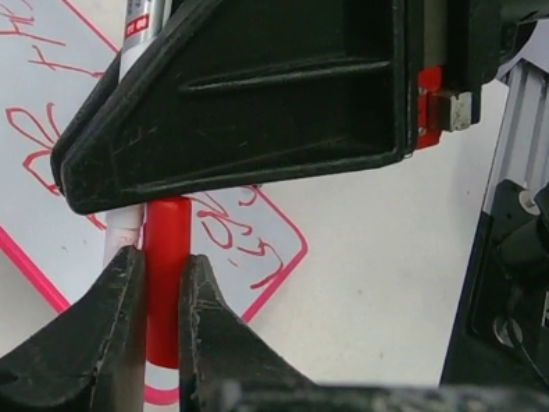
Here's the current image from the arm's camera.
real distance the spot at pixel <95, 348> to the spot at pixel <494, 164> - 68 cm
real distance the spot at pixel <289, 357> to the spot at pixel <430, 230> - 21 cm
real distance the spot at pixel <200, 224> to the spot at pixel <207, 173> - 28 cm
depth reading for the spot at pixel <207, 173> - 14 cm
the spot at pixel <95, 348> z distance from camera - 8 cm
